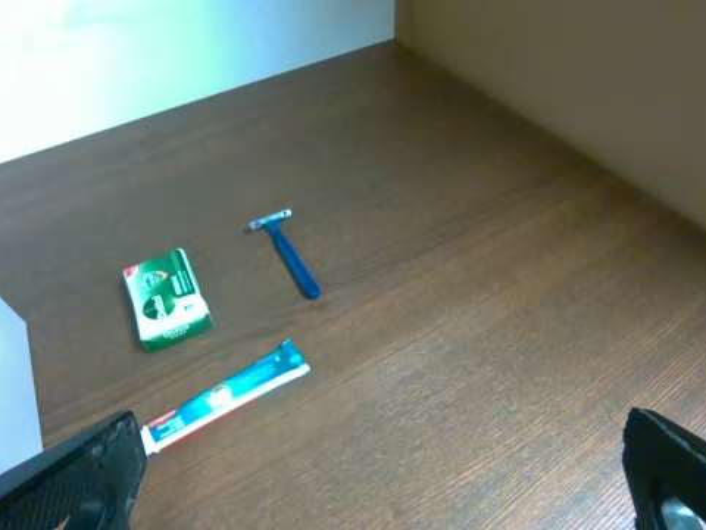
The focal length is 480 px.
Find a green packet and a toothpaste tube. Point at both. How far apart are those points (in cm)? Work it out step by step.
Green packet: at (171, 309), depth ≈ 40.2 cm
Toothpaste tube: at (281, 367), depth ≈ 38.4 cm
Gap in the image plane ≈ 10.6 cm
Depth gap = 40.2 - 38.4 = 1.8 cm
Straight-line distance = √(gap in the image plane² + depth gap²) = √(10.6² + 1.8²) = 10.8 cm
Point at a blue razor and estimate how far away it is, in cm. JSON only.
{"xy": [268, 221], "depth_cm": 49.8}
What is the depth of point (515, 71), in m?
0.628
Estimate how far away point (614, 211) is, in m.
0.513
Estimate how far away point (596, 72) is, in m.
0.538
